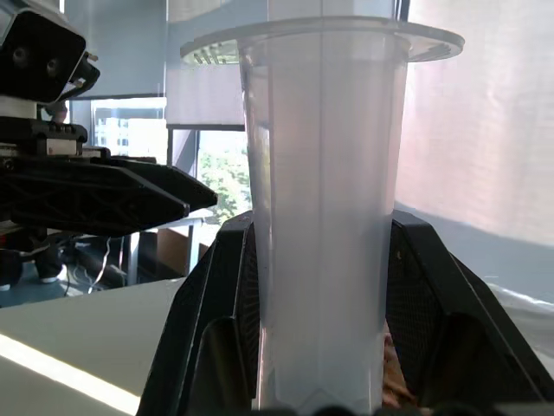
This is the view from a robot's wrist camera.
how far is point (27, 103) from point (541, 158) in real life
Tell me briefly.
Around 76.3 centimetres, point to point.

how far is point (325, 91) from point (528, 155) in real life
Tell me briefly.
Around 73.8 centimetres, point to point.

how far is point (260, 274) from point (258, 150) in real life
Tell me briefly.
Around 3.0 centimetres, point to point.

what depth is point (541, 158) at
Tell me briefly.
Estimated at 61.9 centimetres.

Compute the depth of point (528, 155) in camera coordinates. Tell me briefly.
63.3 centimetres.

